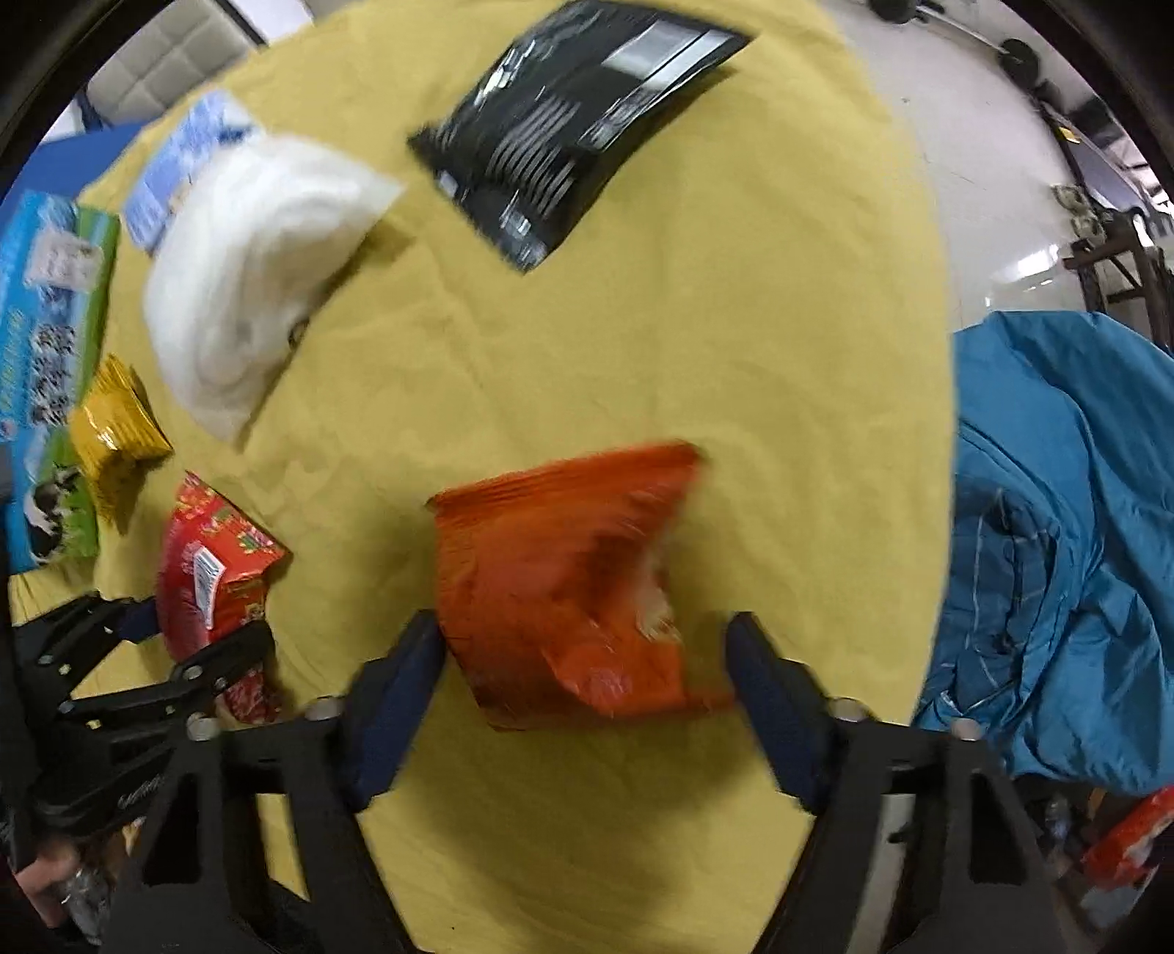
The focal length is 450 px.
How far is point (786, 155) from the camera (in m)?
0.107
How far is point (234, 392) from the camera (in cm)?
13.8
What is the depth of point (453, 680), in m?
0.147
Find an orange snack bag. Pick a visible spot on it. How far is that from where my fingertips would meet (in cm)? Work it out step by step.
Where the fingertips would meet: at (587, 626), depth ≈ 12.9 cm
Orange snack bag: at (565, 579), depth ≈ 10.9 cm
Ahead = object depth - fingertip depth = 10.9 - 12.9 = -2.0 cm
Right of the fingertips ≈ -0.6 cm
Down from the fingertips ≈ -1.8 cm
Distance = √(ahead² + right² + down²) = √((-2.0)² + (-0.6)² + (-1.8)²) = 2.8 cm
